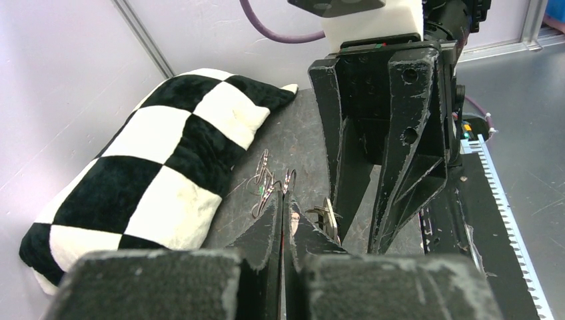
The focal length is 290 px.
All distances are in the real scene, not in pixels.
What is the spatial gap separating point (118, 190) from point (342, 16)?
50.7 cm

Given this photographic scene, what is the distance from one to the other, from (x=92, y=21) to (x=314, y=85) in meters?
0.842

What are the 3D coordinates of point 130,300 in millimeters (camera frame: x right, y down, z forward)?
(-17, 15, 31)

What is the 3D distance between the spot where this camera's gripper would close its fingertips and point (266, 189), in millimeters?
496

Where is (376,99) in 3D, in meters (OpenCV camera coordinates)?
(0.056, -0.039, 0.181)

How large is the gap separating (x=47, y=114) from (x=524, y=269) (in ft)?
3.043

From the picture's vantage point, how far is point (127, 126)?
648 mm

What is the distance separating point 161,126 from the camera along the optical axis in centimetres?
62.0

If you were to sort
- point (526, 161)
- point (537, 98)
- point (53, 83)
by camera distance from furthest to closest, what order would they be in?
point (53, 83) > point (537, 98) > point (526, 161)

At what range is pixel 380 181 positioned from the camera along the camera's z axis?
172 millimetres

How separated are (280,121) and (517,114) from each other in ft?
1.757

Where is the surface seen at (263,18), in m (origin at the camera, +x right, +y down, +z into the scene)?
(-0.065, -0.395, 0.794)

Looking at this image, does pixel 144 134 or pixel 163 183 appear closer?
pixel 163 183

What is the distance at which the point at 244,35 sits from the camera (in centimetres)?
83.9

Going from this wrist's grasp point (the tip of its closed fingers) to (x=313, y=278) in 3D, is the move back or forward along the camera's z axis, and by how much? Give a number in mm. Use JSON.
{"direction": "back", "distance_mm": 115}

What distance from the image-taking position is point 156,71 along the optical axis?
93.9cm

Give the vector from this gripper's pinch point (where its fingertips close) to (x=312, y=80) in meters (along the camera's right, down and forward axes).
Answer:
(0.018, -0.070, 0.033)

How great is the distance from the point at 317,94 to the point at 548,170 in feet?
1.639

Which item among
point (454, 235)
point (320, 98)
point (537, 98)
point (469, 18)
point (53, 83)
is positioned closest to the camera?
point (320, 98)

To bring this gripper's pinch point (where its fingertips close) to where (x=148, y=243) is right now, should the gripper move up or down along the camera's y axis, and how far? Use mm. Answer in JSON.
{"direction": "down", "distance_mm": 118}

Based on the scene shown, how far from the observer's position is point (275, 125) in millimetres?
805

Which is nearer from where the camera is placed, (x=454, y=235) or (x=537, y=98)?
(x=454, y=235)

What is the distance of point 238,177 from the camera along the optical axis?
70.2 centimetres

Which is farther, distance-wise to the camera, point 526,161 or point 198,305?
point 526,161

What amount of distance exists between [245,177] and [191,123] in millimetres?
176

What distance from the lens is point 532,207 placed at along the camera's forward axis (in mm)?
437

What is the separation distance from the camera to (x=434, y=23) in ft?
0.643
